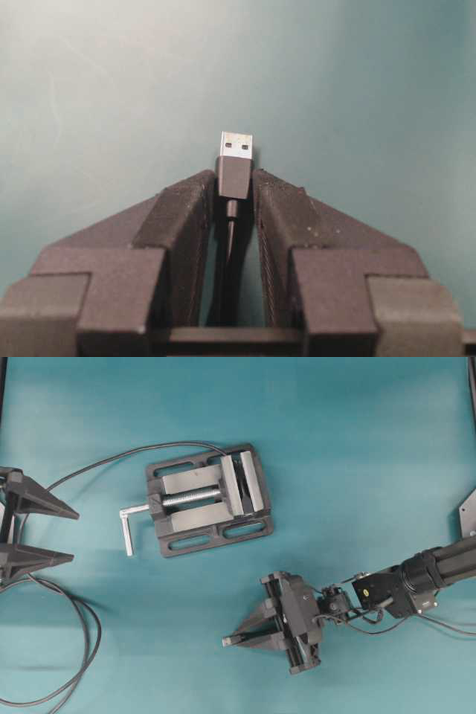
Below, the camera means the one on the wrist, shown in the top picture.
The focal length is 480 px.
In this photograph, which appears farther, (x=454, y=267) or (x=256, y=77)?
(x=256, y=77)

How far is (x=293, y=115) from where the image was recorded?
0.17 meters

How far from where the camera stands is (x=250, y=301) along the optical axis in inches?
6.33

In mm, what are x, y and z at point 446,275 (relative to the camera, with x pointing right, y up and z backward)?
(62, -27, -141)

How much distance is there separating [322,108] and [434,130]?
3.9cm

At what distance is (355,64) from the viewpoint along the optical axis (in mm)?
177

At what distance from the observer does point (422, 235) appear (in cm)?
14.7

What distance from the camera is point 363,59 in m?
0.18

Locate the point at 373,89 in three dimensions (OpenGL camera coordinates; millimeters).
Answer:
(49, 34, -172)

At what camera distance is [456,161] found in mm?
161

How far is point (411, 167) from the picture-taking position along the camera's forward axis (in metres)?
0.16

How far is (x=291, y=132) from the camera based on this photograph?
0.17m

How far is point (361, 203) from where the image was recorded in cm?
15.3

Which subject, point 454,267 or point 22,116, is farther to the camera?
point 22,116

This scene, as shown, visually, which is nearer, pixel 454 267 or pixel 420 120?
pixel 454 267

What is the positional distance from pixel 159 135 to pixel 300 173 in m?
0.05

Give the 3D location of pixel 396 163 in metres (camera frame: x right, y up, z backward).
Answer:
(0.053, 0.007, -0.159)

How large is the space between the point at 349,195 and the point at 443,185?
0.03 metres

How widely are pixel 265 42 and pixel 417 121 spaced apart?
0.203ft

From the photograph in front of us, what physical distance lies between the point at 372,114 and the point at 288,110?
2.9cm
